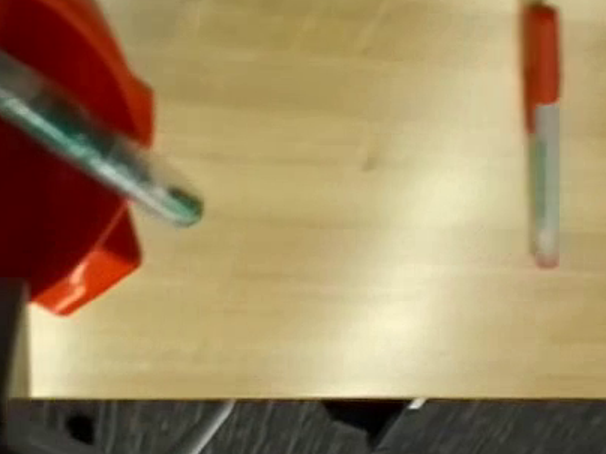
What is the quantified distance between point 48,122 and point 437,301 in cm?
29.2

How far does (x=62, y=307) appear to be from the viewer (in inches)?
12.11

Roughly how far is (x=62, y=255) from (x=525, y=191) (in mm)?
228

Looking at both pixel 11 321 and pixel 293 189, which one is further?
pixel 293 189

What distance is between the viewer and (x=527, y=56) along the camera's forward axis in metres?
0.394

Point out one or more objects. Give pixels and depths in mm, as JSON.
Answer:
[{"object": "loose red pen", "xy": [543, 134], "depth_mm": 427}, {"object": "handle", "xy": [99, 268], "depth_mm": 307}]

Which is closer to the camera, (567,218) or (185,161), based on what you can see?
(185,161)

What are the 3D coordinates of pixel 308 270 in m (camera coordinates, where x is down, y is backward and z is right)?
(0.018, -0.464, 0.001)

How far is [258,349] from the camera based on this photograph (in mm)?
503

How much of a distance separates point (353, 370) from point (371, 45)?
0.690 feet

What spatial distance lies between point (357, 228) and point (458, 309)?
0.093m

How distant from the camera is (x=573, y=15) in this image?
15.45 inches

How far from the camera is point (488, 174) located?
17.60 inches

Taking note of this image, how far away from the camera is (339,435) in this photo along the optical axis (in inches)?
92.06

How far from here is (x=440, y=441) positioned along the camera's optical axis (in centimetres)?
247.6

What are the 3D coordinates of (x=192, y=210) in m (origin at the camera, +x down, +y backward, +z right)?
(-0.004, -0.267, -0.027)

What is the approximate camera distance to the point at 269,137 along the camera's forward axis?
393mm

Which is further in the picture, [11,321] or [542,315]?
[542,315]
